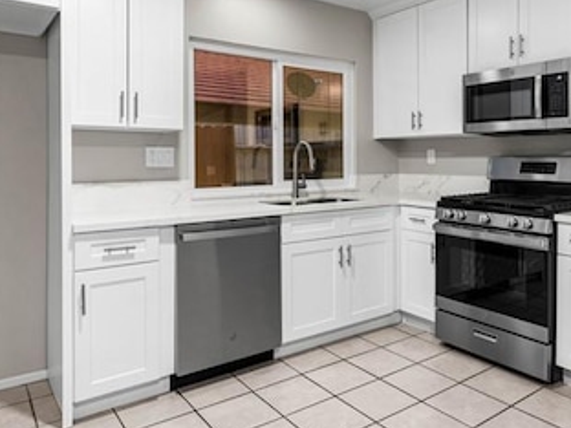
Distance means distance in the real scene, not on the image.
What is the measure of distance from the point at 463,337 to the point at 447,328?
0.13 m

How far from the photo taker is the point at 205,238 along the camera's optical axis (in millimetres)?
2875

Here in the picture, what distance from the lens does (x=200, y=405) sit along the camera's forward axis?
9.08ft

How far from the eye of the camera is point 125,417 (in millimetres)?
2674

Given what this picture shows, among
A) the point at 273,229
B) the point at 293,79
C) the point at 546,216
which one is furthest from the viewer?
the point at 293,79

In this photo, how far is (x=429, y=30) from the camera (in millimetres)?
3733

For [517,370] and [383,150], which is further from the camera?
[383,150]

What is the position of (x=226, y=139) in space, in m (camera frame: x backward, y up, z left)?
(-3.65, 0.54, 0.41)

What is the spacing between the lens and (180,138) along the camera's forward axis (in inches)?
133

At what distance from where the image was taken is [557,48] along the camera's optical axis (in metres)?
2.87

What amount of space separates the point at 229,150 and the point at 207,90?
0.45m

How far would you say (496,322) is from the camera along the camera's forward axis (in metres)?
2.96

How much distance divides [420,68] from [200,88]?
169 centimetres

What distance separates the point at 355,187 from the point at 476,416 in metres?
2.20

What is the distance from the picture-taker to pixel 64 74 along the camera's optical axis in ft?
7.95

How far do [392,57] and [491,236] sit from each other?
189cm

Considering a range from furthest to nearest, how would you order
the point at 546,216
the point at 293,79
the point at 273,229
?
the point at 293,79 > the point at 273,229 > the point at 546,216

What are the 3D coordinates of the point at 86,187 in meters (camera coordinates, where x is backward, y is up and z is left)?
(-3.10, 0.17, 1.13)

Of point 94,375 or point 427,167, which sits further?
point 427,167

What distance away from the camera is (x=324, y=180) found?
4160 mm

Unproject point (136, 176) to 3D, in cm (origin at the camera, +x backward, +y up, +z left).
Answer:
(-326, 25, 90)

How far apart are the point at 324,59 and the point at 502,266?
7.07 ft

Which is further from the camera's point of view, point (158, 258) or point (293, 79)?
point (293, 79)
